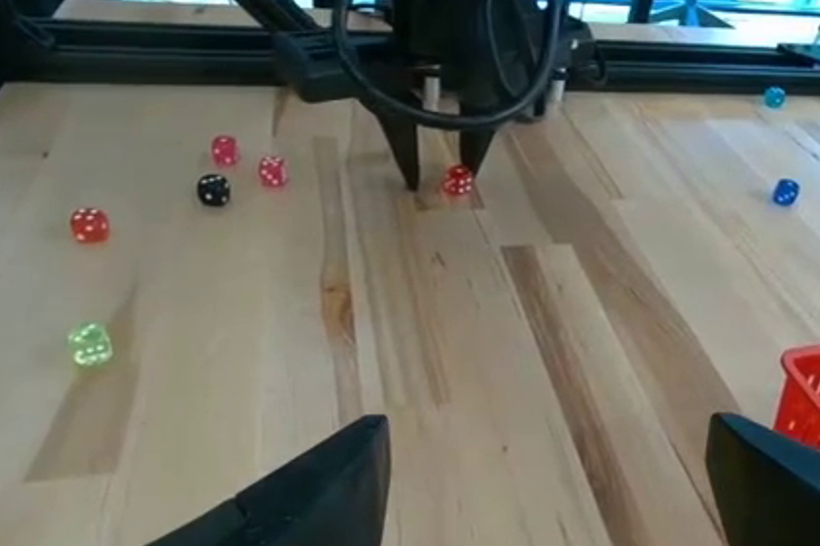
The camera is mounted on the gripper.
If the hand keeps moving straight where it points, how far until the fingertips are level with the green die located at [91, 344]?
~15.7 centimetres
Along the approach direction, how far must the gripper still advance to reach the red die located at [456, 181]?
~31.8 centimetres
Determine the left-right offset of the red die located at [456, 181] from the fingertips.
3.9 centimetres to the left
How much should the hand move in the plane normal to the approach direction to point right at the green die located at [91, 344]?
18.8 centimetres to the left, 4.7 centimetres down
